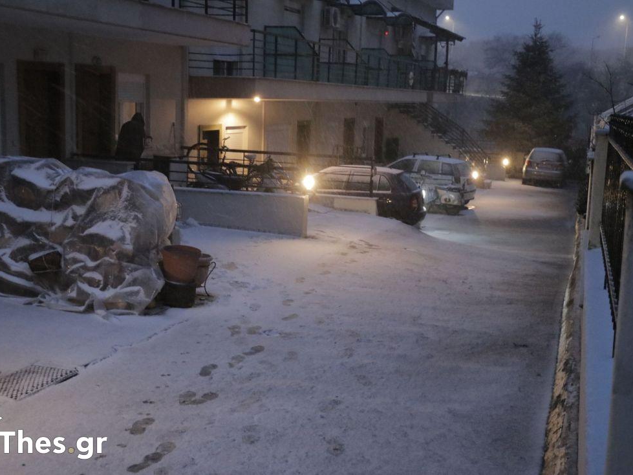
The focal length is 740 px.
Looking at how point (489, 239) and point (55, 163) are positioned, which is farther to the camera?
point (489, 239)

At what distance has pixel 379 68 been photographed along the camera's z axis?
27576 millimetres

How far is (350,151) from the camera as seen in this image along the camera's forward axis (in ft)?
105

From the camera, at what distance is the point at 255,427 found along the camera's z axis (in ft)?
17.5

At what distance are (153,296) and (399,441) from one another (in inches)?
150

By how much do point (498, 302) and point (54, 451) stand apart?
6.14 metres

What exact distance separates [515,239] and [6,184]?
12.0m

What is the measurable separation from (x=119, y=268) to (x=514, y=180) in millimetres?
31420

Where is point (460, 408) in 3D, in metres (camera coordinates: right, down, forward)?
(1.11, 1.32, 5.77)

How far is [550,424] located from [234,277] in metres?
5.40

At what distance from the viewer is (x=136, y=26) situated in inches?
494

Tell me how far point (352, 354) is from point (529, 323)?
2467 mm

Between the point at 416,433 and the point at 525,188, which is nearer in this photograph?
the point at 416,433

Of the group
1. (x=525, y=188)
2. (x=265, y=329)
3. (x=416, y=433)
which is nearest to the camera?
(x=416, y=433)

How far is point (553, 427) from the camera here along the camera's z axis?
200 inches

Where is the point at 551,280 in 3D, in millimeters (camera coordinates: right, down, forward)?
(3566, 651, 11277)

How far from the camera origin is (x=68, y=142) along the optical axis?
14.3 m

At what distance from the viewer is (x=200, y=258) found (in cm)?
859

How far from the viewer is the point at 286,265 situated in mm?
10839

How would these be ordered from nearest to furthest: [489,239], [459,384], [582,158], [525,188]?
[459,384]
[489,239]
[525,188]
[582,158]

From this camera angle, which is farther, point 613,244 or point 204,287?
point 204,287

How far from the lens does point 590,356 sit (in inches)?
168

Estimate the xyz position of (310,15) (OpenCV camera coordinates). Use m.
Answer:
(-0.22, -8.29, 27.75)
